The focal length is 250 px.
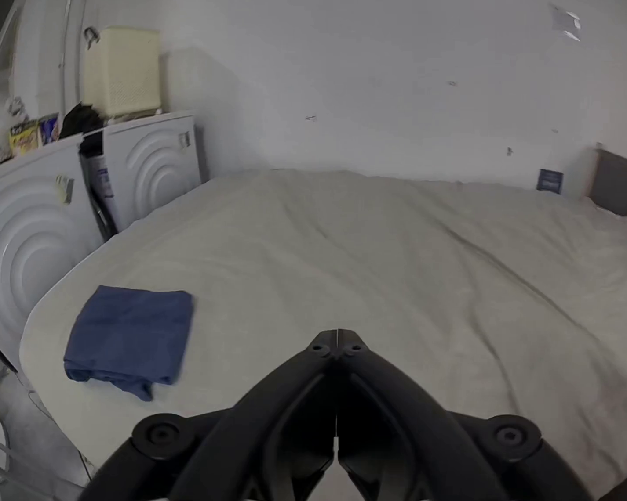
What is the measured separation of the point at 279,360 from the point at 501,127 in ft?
4.159

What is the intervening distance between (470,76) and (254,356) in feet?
4.149

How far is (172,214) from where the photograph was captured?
74.6 centimetres

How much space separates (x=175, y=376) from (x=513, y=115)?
4.781ft

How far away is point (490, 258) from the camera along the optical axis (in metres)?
0.476

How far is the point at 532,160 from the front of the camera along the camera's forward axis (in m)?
0.866

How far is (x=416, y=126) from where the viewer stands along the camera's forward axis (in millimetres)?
963

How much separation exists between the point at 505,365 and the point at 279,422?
0.367 metres

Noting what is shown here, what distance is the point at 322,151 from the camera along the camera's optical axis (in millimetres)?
1133

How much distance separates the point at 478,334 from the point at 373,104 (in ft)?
3.319

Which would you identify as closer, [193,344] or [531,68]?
[193,344]

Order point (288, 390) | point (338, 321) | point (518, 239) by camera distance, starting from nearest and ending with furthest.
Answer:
point (288, 390) < point (338, 321) < point (518, 239)

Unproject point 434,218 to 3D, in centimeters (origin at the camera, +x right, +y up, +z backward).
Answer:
(34.4, 8.8, -65.4)

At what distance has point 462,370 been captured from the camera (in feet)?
0.909

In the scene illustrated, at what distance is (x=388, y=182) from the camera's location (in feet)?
3.131

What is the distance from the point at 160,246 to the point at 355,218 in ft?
1.722

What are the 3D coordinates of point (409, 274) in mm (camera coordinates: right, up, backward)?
(183, -48, -458)

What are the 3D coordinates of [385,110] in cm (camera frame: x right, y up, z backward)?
(31.5, 61.8, -96.2)

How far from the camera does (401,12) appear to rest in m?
0.692

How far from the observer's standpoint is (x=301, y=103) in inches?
40.61

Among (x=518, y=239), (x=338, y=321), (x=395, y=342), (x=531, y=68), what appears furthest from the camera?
(x=531, y=68)

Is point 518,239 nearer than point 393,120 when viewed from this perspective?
Yes

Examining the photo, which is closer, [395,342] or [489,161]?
[395,342]
